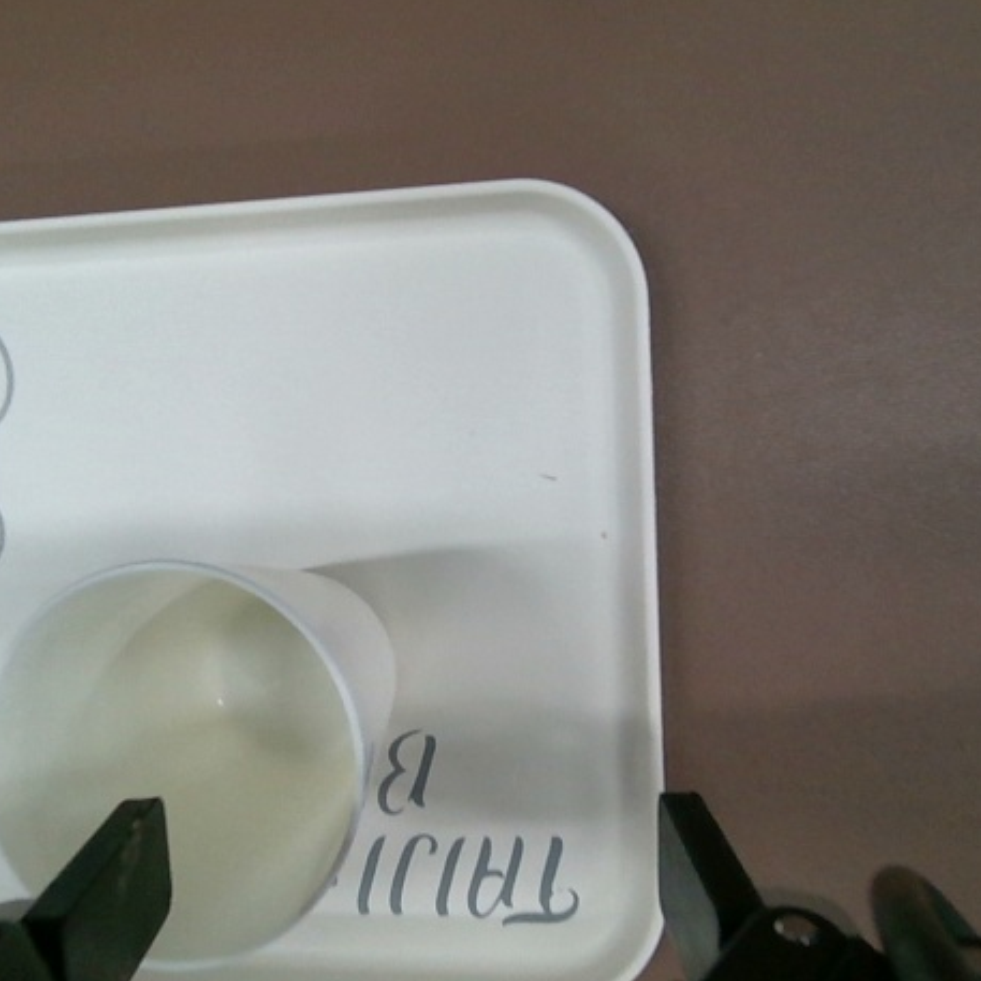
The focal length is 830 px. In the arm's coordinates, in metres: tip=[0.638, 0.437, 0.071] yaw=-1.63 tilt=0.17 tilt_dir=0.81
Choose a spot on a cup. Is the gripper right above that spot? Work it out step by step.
Cup: at (185, 752)
Spot straight below the gripper: (458, 719)
Offset right in the picture ≈ -0.069 m
Offset up in the picture ≈ -0.004 m
Picture right, in the arm's axes = (cos(yaw), sin(yaw)) = (cos(-1.63), sin(-1.63)) = (-0.059, -0.998)
Picture up, in the arm's axes = (-sin(yaw), cos(yaw)) = (0.998, -0.059)
Move = offset right · picture right + offset up · picture up = -0.069 · (-0.059, -0.998) + (-0.004) · (0.998, -0.059) = (0.000, 0.069) m
Target = tip + move = (0.638, 0.437) + (0.000, 0.069) = (0.638, 0.506) m
Distance to move = √(0.000² + 0.069²) = 0.069 m
Lined up (within 0.02 m)? 0.069 ≥ 0.02, so no
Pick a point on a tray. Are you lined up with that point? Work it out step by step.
Tray: at (419, 374)
Spot straight below the gripper: (458, 719)
Offset right in the picture ≈ -0.010 m
Offset up in the picture ≈ 0.096 m
Picture right, in the arm's axes = (cos(yaw), sin(yaw)) = (cos(-1.63), sin(-1.63)) = (-0.059, -0.998)
Picture up, in the arm's axes = (-sin(yaw), cos(yaw)) = (0.998, -0.059)
Move = offset right · picture right + offset up · picture up = -0.010 · (-0.059, -0.998) + 0.096 · (0.998, -0.059) = (0.096, 0.004) m
Target = tip + move = (0.638, 0.437) + (0.096, 0.004) = (0.734, 0.441) m
Distance to move = √(0.096² + 0.004²) = 0.096 m
Lined up (within 0.02 m)? 0.096 ≥ 0.02, so no
